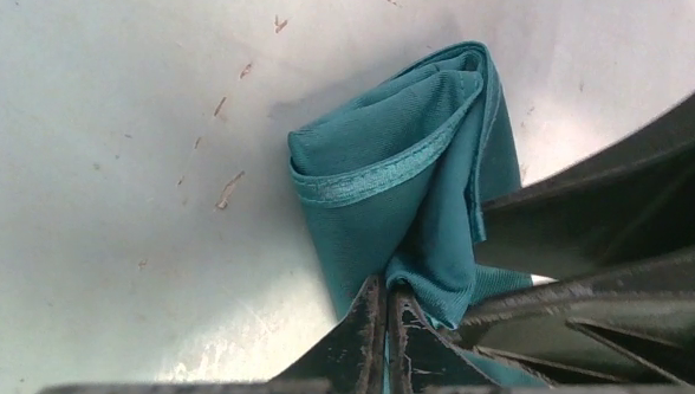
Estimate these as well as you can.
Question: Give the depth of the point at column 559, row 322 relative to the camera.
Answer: Approx. 12.6 cm.

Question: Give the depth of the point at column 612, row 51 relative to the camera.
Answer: Approx. 28.6 cm.

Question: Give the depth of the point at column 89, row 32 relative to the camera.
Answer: Approx. 10.5 cm.

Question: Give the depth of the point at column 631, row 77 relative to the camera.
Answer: Approx. 31.4 cm.

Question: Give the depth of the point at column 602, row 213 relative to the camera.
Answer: Approx. 15.1 cm.

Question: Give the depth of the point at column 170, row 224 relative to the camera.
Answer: Approx. 12.2 cm.

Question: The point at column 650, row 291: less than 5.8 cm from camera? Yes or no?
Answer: No.

